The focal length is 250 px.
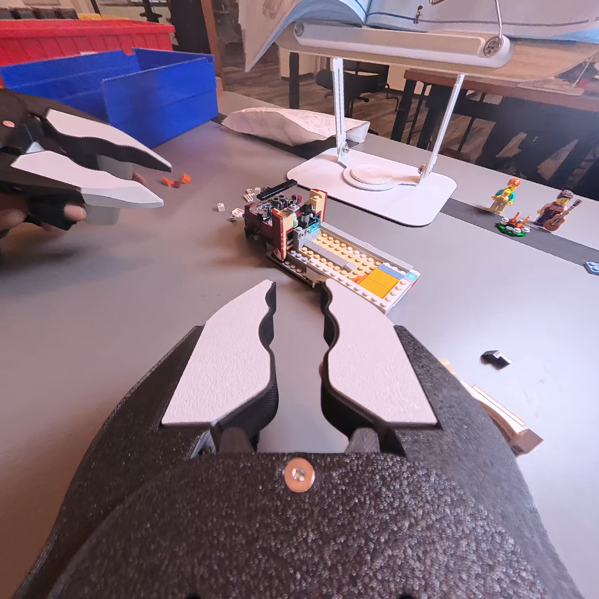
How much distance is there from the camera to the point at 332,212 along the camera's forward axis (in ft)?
1.086

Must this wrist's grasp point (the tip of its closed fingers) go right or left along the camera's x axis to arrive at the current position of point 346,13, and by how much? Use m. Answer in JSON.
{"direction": "right", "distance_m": 0.044}

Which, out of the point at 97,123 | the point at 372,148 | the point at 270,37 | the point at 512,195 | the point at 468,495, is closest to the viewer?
the point at 468,495

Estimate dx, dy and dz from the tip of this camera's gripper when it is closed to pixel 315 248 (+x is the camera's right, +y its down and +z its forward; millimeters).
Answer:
(16, -41, 100)

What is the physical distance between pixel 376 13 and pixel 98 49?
72.9 centimetres

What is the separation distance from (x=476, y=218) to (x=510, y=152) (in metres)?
2.272

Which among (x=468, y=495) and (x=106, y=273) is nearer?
(x=468, y=495)

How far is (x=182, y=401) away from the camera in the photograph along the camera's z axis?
6.8cm

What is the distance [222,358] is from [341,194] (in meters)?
0.332

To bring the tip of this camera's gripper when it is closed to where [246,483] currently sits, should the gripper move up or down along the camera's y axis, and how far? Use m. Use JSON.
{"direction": "down", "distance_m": 0.044}

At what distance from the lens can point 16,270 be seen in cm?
24.9

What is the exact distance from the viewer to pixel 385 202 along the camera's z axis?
344 millimetres

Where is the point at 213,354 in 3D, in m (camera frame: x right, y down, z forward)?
(-0.028, 0.018, 0.082)

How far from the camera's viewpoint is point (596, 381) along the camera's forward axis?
0.188m

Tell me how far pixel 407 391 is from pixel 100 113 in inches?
29.79

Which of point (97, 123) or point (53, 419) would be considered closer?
point (53, 419)

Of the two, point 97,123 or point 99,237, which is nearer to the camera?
point 97,123

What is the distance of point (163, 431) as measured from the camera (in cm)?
6.1

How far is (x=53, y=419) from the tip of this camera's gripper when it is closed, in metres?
0.181

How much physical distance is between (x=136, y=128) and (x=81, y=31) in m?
0.406

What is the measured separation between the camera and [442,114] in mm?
1599

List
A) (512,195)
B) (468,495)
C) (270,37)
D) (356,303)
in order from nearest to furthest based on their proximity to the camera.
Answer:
(468,495)
(356,303)
(270,37)
(512,195)

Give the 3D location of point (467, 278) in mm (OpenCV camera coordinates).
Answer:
(171, -22, 256)

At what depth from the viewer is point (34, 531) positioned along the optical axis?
0.420ft

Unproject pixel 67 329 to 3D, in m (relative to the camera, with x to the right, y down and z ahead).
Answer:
(-0.190, 0.025, 0.206)

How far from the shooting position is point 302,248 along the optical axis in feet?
0.814

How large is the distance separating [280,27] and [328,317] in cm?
30.3
